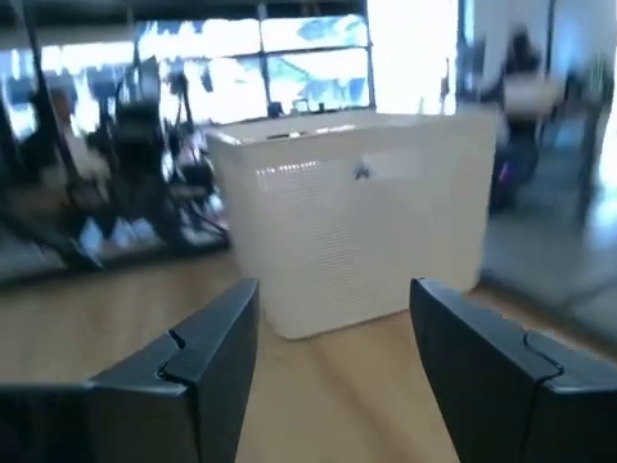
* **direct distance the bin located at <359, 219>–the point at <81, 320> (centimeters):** 41.1
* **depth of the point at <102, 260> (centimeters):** 70.7
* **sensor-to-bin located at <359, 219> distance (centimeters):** 42.6
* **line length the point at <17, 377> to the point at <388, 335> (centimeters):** 40.5
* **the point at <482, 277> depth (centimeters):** 53.5
